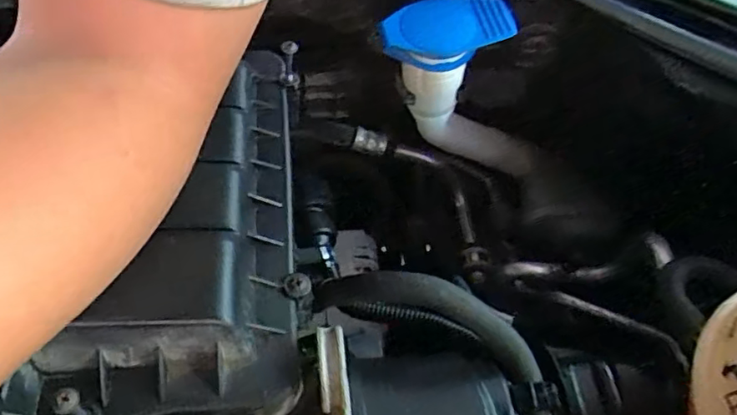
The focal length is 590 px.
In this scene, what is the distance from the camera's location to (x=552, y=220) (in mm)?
592

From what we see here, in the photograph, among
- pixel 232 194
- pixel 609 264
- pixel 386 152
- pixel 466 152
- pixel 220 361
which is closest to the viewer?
pixel 220 361

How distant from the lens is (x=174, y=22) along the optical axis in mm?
196

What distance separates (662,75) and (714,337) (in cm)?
28.6

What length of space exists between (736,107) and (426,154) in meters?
0.264

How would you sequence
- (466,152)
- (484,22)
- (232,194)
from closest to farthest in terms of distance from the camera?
(232,194), (484,22), (466,152)

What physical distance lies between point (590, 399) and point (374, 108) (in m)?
0.333

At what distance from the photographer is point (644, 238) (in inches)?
18.95

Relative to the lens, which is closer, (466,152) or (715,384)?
(715,384)

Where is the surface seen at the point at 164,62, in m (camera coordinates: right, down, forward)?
(-0.069, -0.049, 0.198)

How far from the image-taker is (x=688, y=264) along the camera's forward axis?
1.368 ft

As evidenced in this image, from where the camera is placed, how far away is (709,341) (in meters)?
0.322

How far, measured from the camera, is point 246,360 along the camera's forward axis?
0.797 feet

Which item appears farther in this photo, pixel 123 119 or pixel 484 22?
pixel 484 22

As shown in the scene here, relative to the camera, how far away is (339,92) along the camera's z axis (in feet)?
1.923

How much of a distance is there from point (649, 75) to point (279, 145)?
38.0cm

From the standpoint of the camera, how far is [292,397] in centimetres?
24.6

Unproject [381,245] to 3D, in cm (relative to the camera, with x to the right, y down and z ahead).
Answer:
(1.3, 3.7, 57.5)

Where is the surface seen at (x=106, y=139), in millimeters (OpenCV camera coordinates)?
(-85, -22, 189)

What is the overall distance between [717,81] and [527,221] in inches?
8.40

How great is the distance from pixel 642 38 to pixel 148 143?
51.1 centimetres

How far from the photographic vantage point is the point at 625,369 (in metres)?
0.415

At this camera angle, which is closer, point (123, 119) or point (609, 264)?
point (123, 119)
